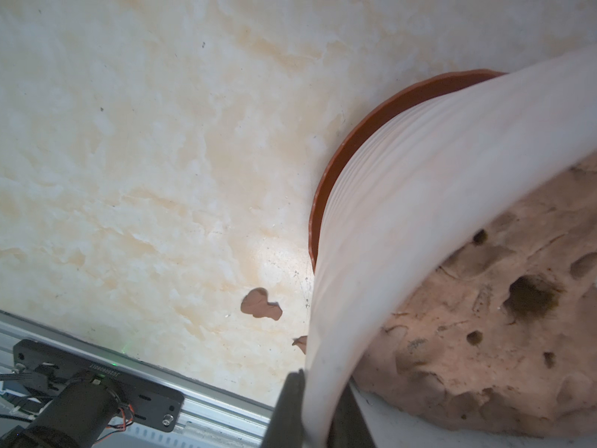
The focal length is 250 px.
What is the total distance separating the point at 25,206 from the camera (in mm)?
247

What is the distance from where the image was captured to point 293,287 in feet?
0.821

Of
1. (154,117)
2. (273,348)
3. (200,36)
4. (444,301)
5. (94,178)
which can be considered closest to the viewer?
(444,301)

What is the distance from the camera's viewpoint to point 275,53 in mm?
180

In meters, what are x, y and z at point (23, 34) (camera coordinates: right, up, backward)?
(-0.199, 0.128, -0.193)

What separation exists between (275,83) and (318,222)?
4.12 inches

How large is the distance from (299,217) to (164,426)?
0.340 meters

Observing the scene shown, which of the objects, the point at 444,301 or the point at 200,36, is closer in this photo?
the point at 444,301

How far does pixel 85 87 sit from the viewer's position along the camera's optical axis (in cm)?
20.1

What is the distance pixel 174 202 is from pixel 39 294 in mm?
206

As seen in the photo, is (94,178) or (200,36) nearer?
(200,36)

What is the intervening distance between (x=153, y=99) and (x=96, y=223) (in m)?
0.130

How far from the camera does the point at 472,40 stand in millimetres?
167

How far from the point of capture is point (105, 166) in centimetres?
22.3

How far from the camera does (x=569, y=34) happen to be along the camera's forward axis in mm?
161

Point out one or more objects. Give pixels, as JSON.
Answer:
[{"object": "saucer", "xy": [406, 99]}]

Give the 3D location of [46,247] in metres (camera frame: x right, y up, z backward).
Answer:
(-0.255, -0.023, -0.261)

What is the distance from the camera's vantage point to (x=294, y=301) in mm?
256
